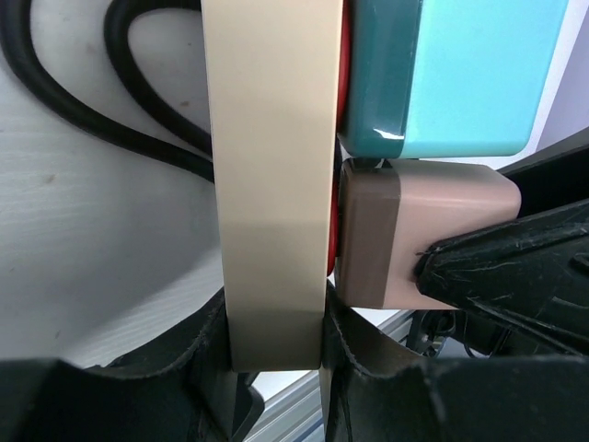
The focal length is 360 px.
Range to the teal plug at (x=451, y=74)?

About 77 millimetres

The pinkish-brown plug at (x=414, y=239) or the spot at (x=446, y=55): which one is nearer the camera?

The spot at (x=446, y=55)

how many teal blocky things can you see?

there's just one teal blocky thing.

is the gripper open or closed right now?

closed on something

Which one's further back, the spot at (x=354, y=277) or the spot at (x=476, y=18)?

The spot at (x=354, y=277)

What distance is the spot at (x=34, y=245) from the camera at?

About 109 millimetres

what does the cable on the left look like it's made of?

it looks like it's covered in rubber or soft plastic.

